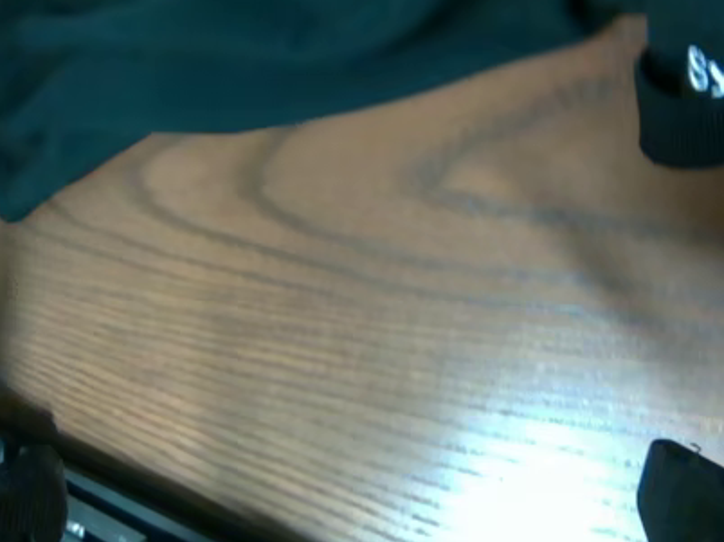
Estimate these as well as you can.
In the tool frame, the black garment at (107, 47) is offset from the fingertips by 13.3 centimeters to the left, 5.3 centimeters up and 26.8 centimeters forward.
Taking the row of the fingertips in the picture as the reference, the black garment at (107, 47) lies above it.
